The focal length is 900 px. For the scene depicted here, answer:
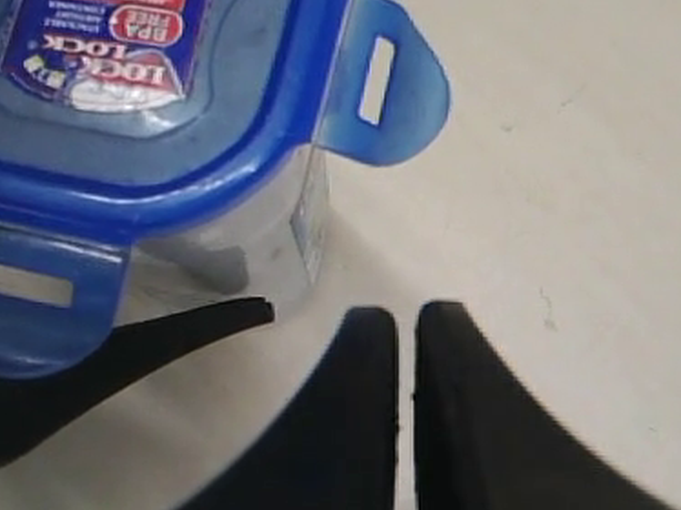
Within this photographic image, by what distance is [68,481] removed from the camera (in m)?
0.317

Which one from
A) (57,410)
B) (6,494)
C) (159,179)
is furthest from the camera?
(6,494)

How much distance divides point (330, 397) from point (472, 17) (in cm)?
29.5

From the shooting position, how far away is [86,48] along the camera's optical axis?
16.9 centimetres

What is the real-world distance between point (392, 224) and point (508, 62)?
0.083m

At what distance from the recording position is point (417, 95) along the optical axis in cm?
17.2

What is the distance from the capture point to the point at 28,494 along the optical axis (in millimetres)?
316

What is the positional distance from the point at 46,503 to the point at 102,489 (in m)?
0.019

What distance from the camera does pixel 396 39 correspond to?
0.567 ft

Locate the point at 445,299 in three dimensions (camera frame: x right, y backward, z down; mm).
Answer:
(39, -337, 17)

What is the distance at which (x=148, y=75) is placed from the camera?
0.167m

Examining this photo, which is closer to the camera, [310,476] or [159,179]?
[310,476]

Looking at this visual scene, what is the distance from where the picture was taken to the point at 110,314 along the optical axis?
164 mm

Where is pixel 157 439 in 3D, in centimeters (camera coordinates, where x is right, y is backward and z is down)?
(-6.2, -31.9, 6.3)

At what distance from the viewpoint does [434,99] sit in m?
0.172

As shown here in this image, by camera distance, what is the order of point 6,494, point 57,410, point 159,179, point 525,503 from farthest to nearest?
point 6,494 > point 57,410 > point 159,179 > point 525,503

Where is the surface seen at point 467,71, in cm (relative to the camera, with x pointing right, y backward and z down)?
(5.1, -35.3, -7.3)

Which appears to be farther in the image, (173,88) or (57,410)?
(57,410)

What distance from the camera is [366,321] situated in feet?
0.363

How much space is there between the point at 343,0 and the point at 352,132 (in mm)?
26

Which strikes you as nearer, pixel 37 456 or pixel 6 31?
pixel 6 31
